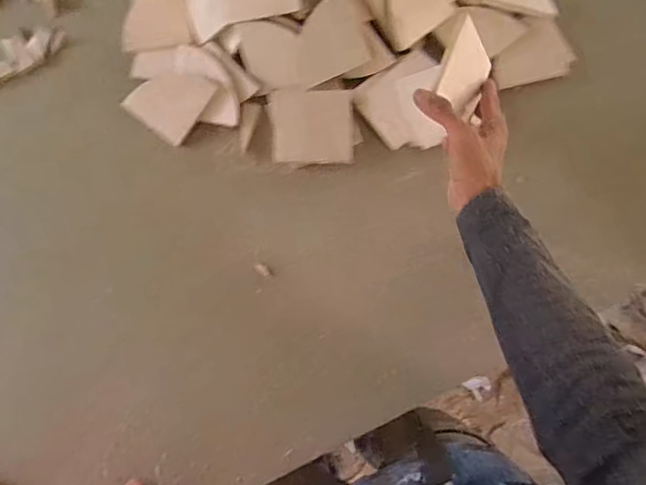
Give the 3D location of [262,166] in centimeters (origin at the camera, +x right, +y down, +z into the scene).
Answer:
(-8.1, -10.5, 63.5)

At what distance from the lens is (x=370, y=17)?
2.062 ft

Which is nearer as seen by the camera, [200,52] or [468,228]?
[468,228]

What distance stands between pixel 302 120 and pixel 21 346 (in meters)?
0.455

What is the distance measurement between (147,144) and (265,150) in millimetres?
162

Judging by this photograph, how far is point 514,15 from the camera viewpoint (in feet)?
2.126

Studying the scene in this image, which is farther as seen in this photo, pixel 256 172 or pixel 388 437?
pixel 388 437

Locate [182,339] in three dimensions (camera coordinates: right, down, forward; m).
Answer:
(-0.179, 0.117, 0.627)

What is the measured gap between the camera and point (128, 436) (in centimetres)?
59.4

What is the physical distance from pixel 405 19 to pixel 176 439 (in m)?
0.602

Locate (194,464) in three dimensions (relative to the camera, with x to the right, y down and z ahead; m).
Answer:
(-0.151, 0.251, 0.591)

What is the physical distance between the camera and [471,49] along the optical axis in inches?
20.59

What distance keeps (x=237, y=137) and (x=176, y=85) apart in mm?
111

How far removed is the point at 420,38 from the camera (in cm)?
64.1

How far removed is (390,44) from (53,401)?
0.623 metres

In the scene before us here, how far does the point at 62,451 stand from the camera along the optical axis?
23.05 inches

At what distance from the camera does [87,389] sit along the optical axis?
1.978ft

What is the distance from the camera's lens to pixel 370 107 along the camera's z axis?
0.644m

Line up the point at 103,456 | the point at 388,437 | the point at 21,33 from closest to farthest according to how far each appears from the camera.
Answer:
1. the point at 103,456
2. the point at 21,33
3. the point at 388,437

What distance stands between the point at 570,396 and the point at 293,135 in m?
0.419

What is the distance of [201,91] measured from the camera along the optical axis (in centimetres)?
63.8

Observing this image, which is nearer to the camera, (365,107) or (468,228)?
(468,228)

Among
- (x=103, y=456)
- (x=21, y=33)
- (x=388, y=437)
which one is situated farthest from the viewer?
(x=388, y=437)
